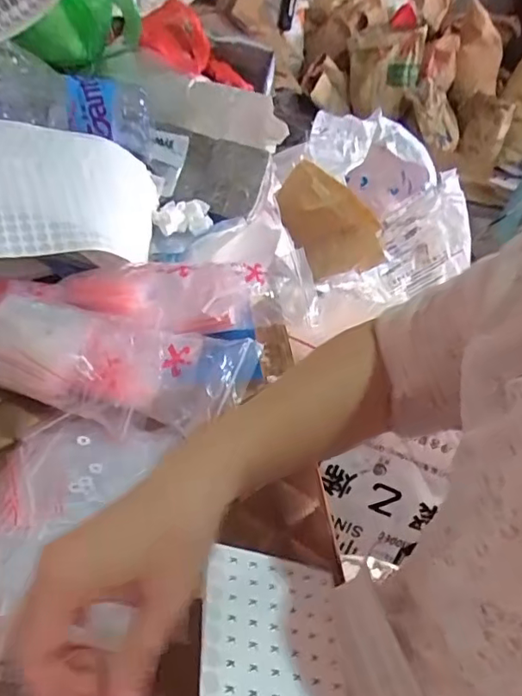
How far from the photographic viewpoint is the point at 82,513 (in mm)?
373

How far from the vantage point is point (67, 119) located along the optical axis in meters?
0.638

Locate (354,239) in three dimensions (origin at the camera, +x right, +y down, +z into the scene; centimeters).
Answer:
(24.3, -28.2, 143.9)

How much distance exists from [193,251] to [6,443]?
283 mm

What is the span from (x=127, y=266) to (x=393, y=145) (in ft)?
4.944

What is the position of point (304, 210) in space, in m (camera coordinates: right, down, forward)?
(0.103, -0.325, 1.316)

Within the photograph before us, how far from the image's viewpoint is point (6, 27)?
0.566 meters

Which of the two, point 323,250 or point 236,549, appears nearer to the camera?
point 236,549

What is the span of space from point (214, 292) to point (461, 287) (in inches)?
8.60

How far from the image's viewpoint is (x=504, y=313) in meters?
0.257

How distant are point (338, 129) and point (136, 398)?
1.276m

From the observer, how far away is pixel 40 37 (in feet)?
2.308

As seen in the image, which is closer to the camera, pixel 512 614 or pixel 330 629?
pixel 512 614

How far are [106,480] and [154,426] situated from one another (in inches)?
2.45

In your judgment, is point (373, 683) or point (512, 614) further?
point (373, 683)

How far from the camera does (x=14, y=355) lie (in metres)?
0.442

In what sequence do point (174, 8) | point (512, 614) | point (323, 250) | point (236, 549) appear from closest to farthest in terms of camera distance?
point (512, 614)
point (236, 549)
point (174, 8)
point (323, 250)

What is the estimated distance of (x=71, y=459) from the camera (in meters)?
0.407

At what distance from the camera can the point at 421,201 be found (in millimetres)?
1557

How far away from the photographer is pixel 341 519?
77.9 cm

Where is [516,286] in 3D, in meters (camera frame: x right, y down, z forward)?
(0.122, -0.029, 0.263)

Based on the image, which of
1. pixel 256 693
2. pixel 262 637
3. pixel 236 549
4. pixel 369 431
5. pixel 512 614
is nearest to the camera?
pixel 512 614

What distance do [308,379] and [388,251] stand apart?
4.305 feet
